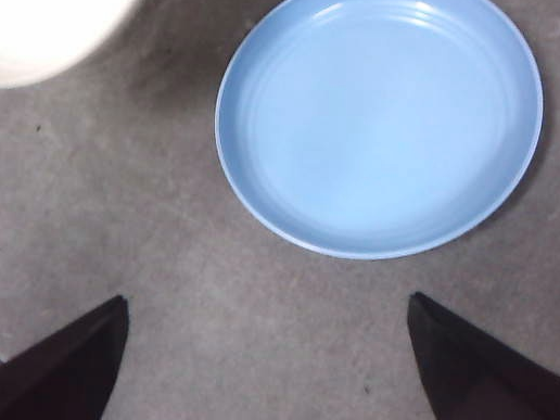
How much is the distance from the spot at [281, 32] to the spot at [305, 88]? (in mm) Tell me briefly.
roughly 46 mm
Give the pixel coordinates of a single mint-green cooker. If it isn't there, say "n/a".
n/a
